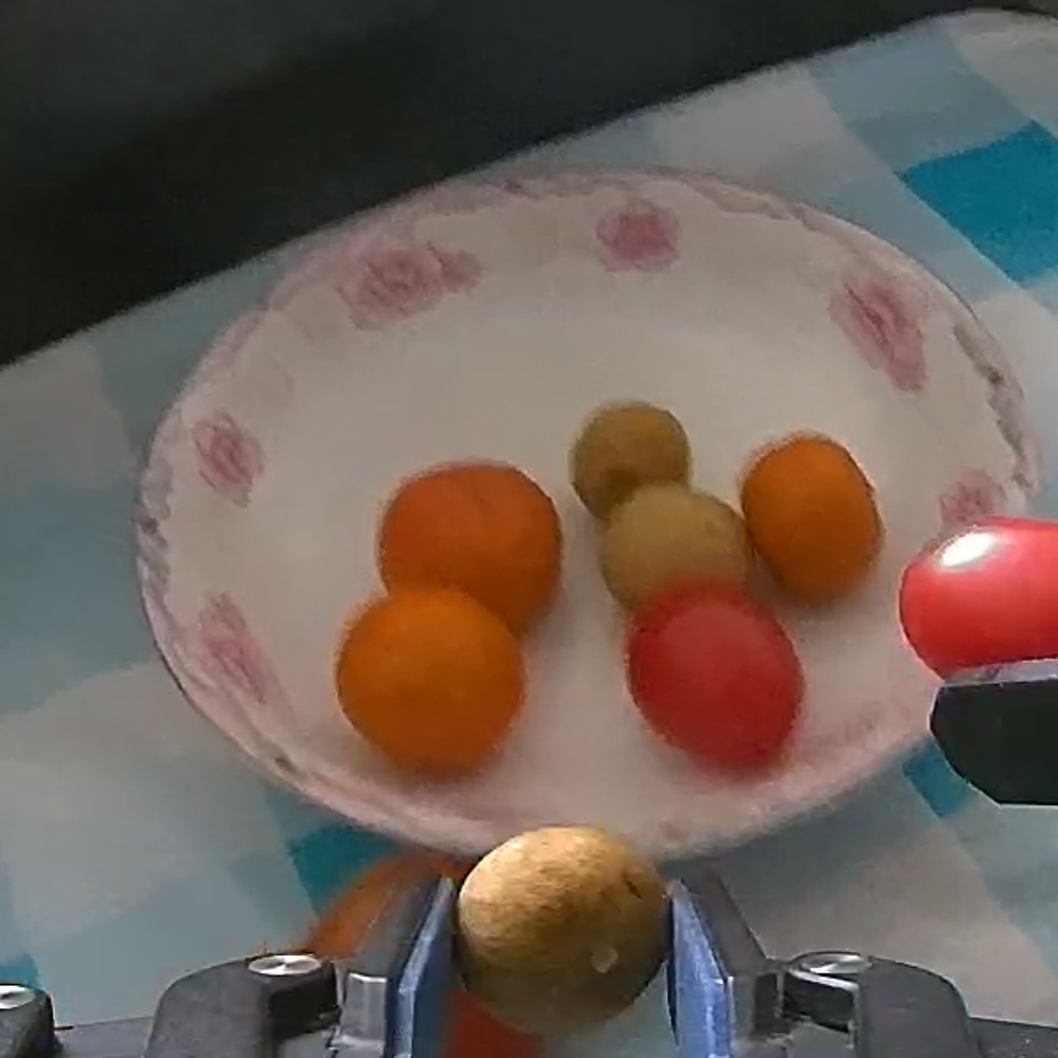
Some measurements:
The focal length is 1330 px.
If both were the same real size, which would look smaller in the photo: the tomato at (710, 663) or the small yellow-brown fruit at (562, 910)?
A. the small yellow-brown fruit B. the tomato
B.
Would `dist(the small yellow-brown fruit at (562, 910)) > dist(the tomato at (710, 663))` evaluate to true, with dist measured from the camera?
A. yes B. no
B.
